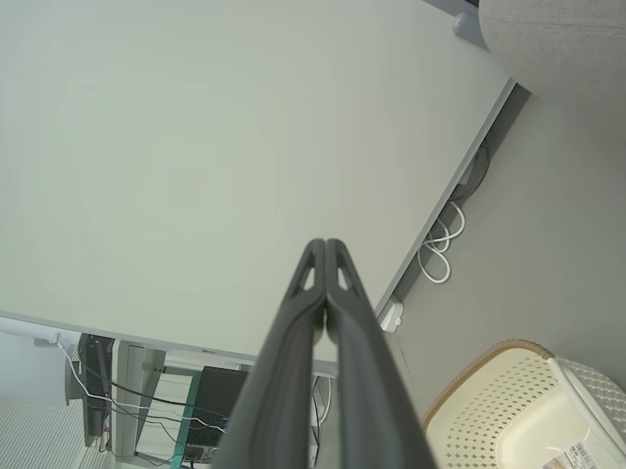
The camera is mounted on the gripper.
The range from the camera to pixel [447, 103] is 0.620 m.
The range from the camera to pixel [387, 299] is 0.881 m.
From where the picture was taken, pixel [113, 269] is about 0.760 m away.
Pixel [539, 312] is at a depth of 0.512 m.
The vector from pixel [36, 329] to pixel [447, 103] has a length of 1.116 m.
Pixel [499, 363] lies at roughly 0.417 m from the camera.
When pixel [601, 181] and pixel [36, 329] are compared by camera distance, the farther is pixel [36, 329].
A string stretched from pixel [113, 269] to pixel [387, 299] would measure 0.690 m.
